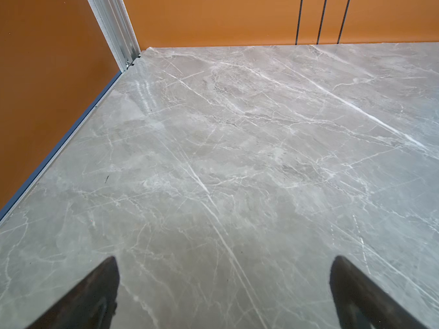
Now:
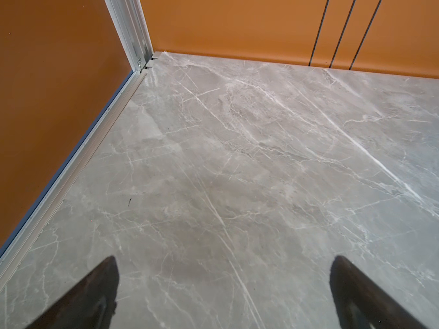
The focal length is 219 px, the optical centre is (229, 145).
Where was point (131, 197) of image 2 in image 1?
[109, 174]
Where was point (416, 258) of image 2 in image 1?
[426, 205]
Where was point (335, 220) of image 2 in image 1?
[331, 176]
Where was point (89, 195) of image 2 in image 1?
[65, 177]
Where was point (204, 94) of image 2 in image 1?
[188, 77]
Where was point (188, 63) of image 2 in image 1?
[172, 54]
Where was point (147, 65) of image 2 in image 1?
[133, 62]
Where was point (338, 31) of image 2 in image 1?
[320, 5]
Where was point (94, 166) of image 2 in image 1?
[73, 150]
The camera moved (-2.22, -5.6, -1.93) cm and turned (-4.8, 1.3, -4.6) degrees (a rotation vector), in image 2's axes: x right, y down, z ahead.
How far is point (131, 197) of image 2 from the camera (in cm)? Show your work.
In image 1: (109, 174)
Lens distortion: small
With the camera's turn undone = (109, 174) rotated by (4.8, -1.3, 4.6) degrees = (102, 146)
Shift in y = 146 − 197 = -51 px
Pixels from centre = 146 − 145 = 1 px
Depth = (focal length × move down − pixels from centre × move ahead) ÷ shift = (219 × (-5.6) − 1 × (-1.93)) ÷ (-51) = (-1226.4 − (-1.93)) ÷ (-51) = -1224.47 ÷ (-51) = 24.0 cm
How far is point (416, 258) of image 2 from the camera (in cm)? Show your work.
In image 1: (426, 205)
Lens distortion: small, but non-square pixels can throw off triangulation
Depth by eye ≈ 20.4 cm
